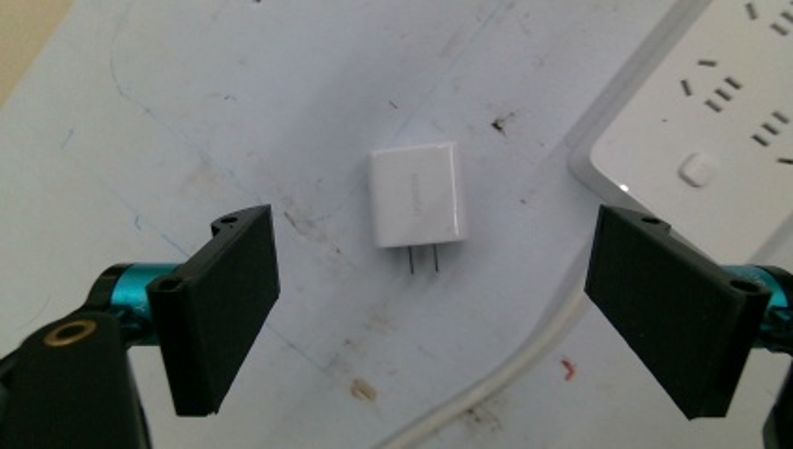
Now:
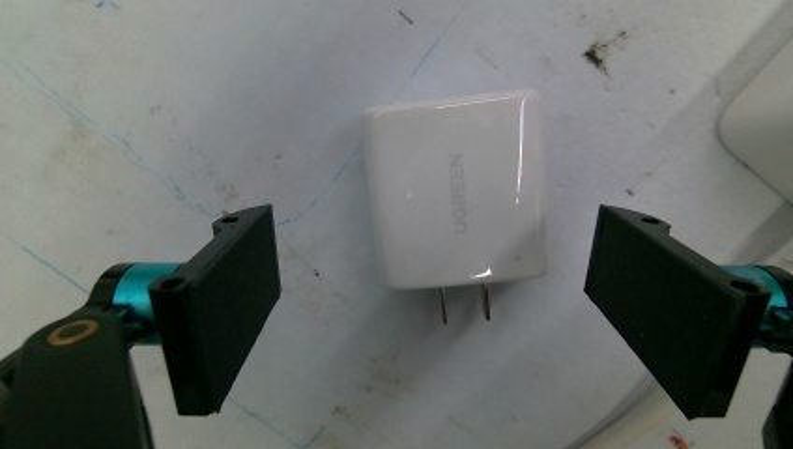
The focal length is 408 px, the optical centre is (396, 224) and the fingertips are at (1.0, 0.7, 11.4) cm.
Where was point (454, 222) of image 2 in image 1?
[413, 209]
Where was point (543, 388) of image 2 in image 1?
[478, 326]
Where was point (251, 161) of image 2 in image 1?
[302, 183]
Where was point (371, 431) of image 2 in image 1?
[369, 357]
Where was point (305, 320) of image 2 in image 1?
[330, 281]
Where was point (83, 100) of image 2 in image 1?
[210, 148]
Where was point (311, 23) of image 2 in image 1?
[340, 107]
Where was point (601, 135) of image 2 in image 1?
[504, 168]
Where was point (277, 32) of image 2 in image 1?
[321, 111]
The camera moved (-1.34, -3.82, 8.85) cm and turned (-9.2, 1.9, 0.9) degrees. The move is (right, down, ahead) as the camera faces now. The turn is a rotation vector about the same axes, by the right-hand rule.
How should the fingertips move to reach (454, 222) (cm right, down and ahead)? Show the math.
Match in image 1: (413, 209)
Lens distortion: small
With the camera's turn undone = (413, 209) rotated by (9.2, -1.9, -0.9) degrees = (399, 142)
Parallax in y = 142 − 222 = -80 px
Pixels from centre = 142 − 224 = -82 px
Depth = (focal length × move down − pixels from centre × move ahead) ÷ parallax = (408 × (-3.82) − (-82) × 8.85) ÷ (-80) = (-1558.56 − (-725.7)) ÷ (-80) = -832.86 ÷ (-80) = 10.4 cm
Right of the camera = (x − centre x) × depth ÷ focal length = (454 − 396) × 10.4 ÷ 408 = 1.5 cm
Down from the camera = (y − centre y) × depth ÷ focal length = (222 − 224) × 10.4 ÷ 408 = -0.1 cm
Offset = (right, down, depth) − fingertips = (1.5, -0.1, 10.4) − (1.0, 0.7, 11.4) = (0.5, -0.8, -1.0) cm
Between the fingers? maybe
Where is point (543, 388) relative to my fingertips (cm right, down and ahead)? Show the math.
Match in image 1: (478, 326)
Lens distortion: small
With the camera's turn undone = (478, 326) rotated by (9.2, -1.9, -0.9) degrees = (463, 257)
Parallax in y = 257 − 388 = -131 px
Pixels from centre = 257 − 224 = 33 px
Depth = (focal length × move down − pixels from centre × move ahead) ÷ parallax = (408 × (-3.82) − 33 × 8.85) ÷ (-131) = (-1558.56 − 292.05) ÷ (-131) = -1850.61 ÷ (-131) = 14.1 cm
Right of the camera = (x − centre x) × depth ÷ focal length = (543 − 396) × 14.1 ÷ 408 = 5.1 cm
Down from the camera = (y − centre y) × depth ÷ focal length = (388 − 224) × 14.1 ÷ 408 = 5.7 cm
Offset = (right, down, depth) − fingertips = (5.1, 5.7, 14.1) − (1.0, 0.7, 11.4) = (4.1, 5.0, 2.7) cm
Between the fingers? no
